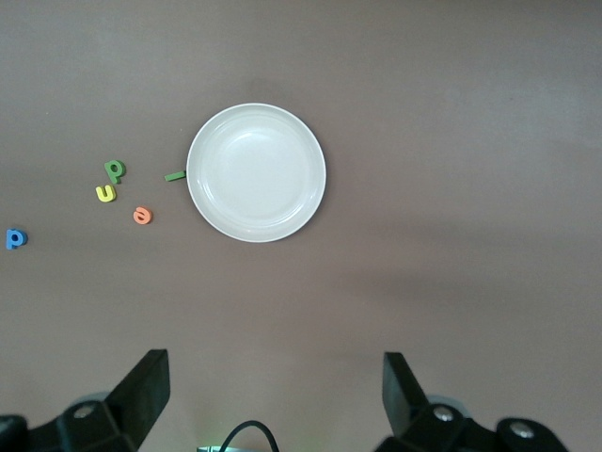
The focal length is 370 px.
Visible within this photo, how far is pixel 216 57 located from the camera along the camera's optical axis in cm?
50.1

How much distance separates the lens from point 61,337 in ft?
2.02

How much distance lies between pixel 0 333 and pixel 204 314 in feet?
1.17

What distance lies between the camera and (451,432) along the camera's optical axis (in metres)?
0.10

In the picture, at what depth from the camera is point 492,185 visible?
539mm

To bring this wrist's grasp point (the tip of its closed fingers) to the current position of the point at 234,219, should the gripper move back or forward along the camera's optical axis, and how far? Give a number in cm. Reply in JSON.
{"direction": "forward", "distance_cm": 38.7}

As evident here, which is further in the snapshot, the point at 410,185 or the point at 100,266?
the point at 100,266

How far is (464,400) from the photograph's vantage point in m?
0.62

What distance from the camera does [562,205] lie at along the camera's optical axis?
0.55 m

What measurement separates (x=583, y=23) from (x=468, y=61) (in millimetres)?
154

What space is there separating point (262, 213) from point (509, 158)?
37.2 centimetres

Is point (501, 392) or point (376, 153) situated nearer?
point (376, 153)

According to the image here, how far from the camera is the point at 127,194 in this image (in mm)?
553

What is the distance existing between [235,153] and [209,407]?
449 millimetres

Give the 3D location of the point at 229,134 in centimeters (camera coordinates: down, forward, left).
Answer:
(-13.4, 52.2, 10.5)

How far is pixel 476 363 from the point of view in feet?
1.99

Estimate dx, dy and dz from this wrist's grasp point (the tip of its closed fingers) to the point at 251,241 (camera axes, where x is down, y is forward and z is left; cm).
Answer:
(-3.9, 38.3, 6.7)

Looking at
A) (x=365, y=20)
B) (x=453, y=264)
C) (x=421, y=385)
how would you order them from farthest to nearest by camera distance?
(x=421, y=385), (x=453, y=264), (x=365, y=20)

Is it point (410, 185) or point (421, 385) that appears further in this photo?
point (421, 385)

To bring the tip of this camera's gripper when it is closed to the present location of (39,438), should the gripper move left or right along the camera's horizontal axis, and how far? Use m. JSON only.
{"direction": "left", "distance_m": 0.063}

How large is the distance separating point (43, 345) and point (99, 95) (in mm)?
434

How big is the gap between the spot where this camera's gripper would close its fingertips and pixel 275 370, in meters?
0.49

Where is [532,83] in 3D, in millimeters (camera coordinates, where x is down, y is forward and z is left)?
(-202, 505, -321)

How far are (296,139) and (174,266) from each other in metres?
0.28

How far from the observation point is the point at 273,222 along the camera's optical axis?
0.55 meters

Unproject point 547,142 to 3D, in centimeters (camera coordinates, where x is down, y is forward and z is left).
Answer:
(-12.3, 52.4, -35.5)

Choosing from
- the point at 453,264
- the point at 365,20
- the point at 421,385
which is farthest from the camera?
the point at 421,385
